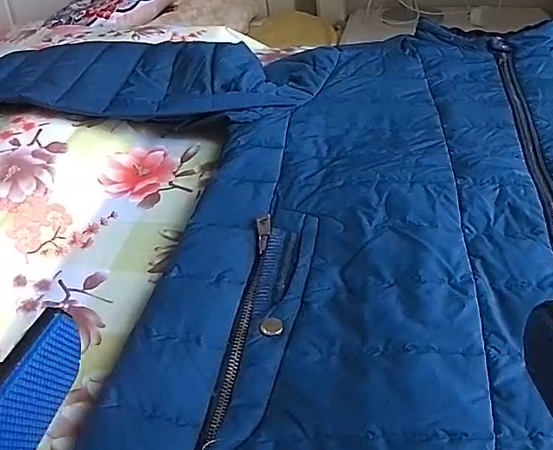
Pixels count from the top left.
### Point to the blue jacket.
column 473, row 266

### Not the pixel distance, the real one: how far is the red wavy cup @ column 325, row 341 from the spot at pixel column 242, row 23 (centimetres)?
I can't tell, because I don't see any red wavy cup.

